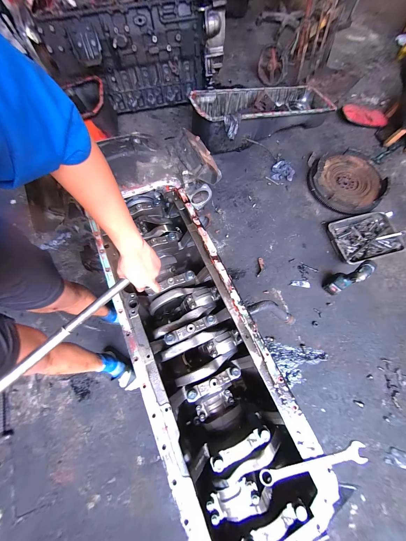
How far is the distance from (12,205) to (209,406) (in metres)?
1.91

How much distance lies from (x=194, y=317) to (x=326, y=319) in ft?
2.88

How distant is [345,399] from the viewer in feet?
3.27

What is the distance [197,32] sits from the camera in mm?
1357

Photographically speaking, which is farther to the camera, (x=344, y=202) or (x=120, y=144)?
(x=344, y=202)

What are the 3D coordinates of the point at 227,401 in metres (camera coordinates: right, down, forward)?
(0.079, 0.429, 0.648)

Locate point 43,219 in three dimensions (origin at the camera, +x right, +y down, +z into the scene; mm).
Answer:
(-491, -158, 610)

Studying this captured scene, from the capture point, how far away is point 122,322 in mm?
583

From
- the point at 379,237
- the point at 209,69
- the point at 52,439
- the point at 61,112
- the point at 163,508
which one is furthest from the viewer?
the point at 209,69

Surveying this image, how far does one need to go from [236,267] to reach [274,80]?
1862mm

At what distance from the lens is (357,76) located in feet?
6.07

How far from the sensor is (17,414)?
1.01 meters

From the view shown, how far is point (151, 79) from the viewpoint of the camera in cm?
161.7

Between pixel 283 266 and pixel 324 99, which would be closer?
pixel 283 266

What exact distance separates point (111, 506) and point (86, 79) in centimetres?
263.7

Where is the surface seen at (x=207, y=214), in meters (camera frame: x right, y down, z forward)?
(0.023, -0.289, 1.022)

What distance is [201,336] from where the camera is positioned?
615 millimetres

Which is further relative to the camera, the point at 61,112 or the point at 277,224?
the point at 277,224

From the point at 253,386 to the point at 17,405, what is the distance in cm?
120.2

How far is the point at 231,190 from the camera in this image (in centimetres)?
144.8

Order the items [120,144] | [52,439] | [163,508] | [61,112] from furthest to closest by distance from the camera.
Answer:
[52,439], [163,508], [120,144], [61,112]

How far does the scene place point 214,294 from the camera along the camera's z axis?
0.69m

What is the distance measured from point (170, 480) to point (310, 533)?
1.083 ft
